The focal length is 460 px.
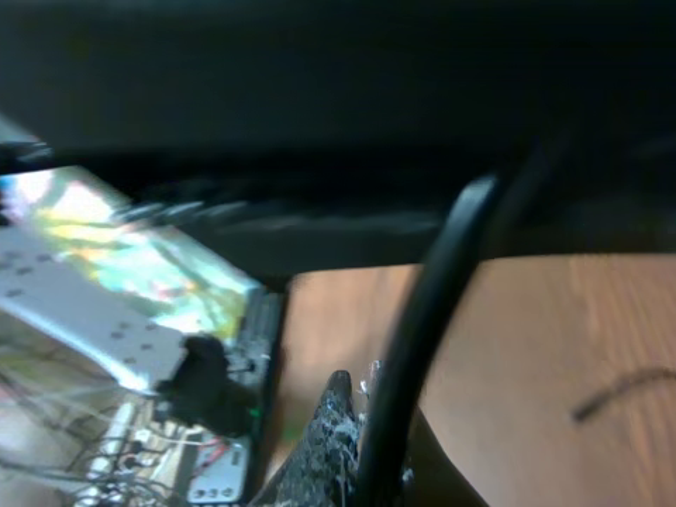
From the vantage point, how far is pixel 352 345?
0.60 metres

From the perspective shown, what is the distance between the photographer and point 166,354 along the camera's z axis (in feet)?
1.51

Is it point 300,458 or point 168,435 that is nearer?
point 300,458

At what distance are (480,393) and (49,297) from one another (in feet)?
1.39

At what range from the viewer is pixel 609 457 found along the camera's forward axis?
0.40 m

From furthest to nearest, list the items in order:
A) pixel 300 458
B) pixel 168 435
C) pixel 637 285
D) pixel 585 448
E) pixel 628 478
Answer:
pixel 168 435
pixel 637 285
pixel 585 448
pixel 628 478
pixel 300 458

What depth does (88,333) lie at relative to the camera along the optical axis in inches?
16.25

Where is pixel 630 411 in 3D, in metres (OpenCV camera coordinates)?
(0.272, 0.148, 0.413)

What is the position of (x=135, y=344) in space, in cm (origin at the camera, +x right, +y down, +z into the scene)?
(-19.2, 8.6, 44.1)

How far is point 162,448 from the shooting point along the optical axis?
54.7 cm

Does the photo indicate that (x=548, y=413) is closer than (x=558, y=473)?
No

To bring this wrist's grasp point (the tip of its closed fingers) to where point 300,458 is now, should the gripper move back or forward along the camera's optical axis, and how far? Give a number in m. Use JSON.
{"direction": "back", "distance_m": 0.029}

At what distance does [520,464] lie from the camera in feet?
1.40

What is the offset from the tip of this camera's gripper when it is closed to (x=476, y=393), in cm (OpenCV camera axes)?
(14.6, 11.6, 39.0)

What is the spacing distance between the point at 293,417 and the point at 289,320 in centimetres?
14.9

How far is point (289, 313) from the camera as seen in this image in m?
0.68

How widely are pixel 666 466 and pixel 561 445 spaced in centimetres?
8.3

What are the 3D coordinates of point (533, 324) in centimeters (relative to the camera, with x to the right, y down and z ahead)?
(22.0, 8.0, 50.8)

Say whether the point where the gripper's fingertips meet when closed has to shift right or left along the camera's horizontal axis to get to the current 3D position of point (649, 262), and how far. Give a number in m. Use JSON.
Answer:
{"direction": "right", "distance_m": 0.345}

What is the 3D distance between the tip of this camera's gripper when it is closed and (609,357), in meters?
0.45

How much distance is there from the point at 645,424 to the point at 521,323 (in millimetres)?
152

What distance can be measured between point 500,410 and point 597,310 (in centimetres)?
15.4

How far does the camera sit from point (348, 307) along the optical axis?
639mm

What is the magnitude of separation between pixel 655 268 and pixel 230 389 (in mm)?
497

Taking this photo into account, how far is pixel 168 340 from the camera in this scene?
0.46 metres

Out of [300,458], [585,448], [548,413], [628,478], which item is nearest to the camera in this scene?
[300,458]

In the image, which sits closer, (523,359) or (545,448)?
(545,448)
